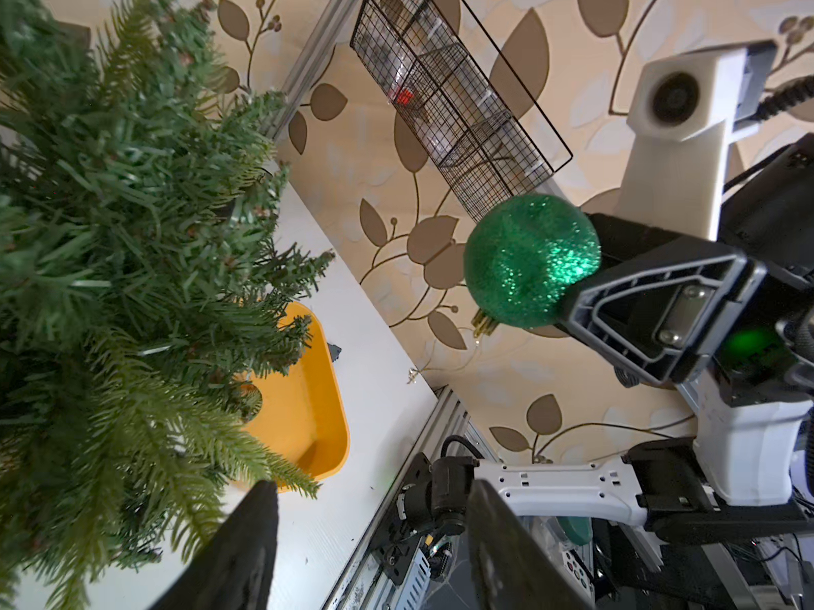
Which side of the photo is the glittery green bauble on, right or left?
right
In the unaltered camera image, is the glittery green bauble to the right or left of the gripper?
right
